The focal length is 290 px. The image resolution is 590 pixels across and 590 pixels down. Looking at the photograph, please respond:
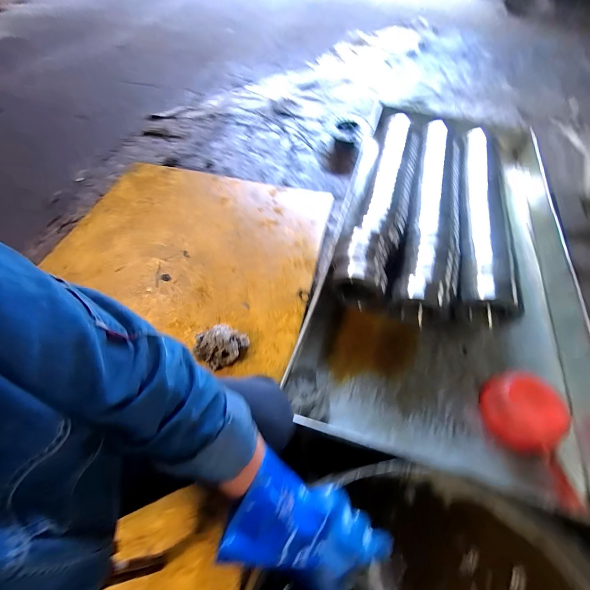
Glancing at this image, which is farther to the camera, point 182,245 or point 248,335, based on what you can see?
point 182,245

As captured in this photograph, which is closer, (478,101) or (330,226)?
(330,226)

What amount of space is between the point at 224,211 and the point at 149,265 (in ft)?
1.222

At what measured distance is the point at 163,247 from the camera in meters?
1.040

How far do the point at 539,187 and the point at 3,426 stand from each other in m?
1.474

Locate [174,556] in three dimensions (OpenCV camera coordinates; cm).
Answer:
(-26.1, 56.4, 64.2)

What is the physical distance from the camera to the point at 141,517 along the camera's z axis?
0.670 metres

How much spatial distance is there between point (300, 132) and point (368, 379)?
4.159 feet

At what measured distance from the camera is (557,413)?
1.869 ft

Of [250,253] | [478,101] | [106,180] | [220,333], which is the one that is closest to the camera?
[220,333]

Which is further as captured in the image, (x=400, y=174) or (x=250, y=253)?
(x=250, y=253)

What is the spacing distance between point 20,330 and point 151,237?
0.969m

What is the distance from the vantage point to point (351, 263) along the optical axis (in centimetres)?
74.4

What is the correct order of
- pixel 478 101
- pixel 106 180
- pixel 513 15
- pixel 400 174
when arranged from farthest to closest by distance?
pixel 513 15
pixel 478 101
pixel 106 180
pixel 400 174

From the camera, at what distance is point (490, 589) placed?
16.88 inches

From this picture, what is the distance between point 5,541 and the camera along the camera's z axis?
183 millimetres

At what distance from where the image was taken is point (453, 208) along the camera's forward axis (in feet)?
2.835

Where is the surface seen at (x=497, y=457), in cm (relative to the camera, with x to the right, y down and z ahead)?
(44.6, 35.8, 64.1)

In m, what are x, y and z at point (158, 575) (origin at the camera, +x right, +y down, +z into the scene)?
(-0.285, 0.585, 0.622)

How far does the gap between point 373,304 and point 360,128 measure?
893 millimetres

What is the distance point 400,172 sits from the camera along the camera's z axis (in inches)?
37.07

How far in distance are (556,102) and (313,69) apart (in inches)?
49.67

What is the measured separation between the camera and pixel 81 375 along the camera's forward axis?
0.207 metres
